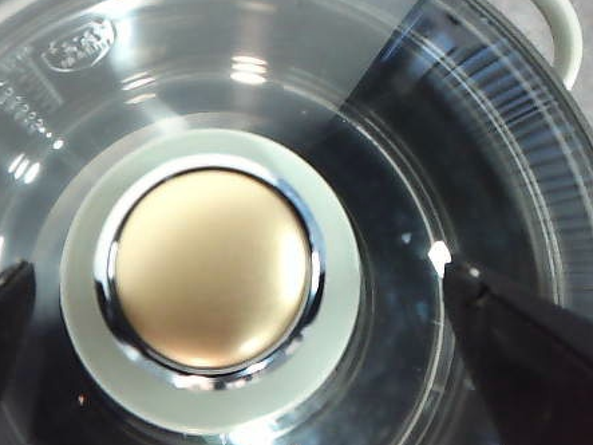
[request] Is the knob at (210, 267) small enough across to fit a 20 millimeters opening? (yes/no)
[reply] No.
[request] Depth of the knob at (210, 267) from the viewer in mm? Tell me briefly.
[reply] From the lens, the knob at (210, 267) is about 124 millimeters away.
